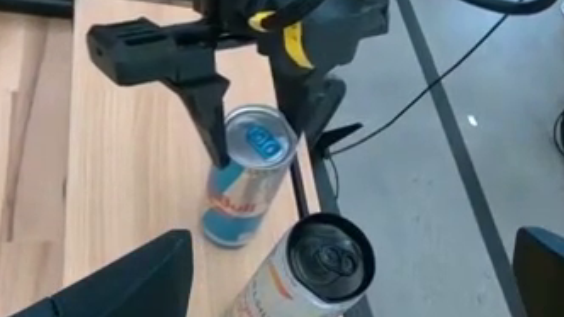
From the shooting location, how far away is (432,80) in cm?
207.7

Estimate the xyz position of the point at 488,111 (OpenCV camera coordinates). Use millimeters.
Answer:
(797, -183, 2080)

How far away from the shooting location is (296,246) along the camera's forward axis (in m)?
0.311

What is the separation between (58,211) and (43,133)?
82 millimetres

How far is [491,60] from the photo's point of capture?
7.446 feet

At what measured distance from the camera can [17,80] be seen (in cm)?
54.0

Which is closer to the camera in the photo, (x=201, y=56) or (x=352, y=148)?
(x=201, y=56)

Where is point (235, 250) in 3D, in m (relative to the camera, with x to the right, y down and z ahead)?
(-0.038, 0.077, 0.467)

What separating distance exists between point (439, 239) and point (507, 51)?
1.106 meters

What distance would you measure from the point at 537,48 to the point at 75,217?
2.455 m

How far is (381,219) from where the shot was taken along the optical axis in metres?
1.645

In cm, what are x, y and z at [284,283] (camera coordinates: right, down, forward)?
(0.2, 7.0, 30.9)

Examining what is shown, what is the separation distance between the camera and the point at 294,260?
30.7 cm

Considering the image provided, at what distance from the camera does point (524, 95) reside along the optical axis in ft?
7.253

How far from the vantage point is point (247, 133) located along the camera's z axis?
0.368m

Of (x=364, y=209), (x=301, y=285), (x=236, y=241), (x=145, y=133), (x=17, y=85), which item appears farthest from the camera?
(x=364, y=209)

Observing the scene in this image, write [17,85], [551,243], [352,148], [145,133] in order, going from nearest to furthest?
[551,243] → [145,133] → [17,85] → [352,148]

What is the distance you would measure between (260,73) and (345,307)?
0.331 metres

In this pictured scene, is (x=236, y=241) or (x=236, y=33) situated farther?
(x=236, y=241)

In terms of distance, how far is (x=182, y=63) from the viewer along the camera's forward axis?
0.967 ft

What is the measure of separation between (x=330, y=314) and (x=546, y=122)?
2132 mm

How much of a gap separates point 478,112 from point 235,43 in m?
1.906
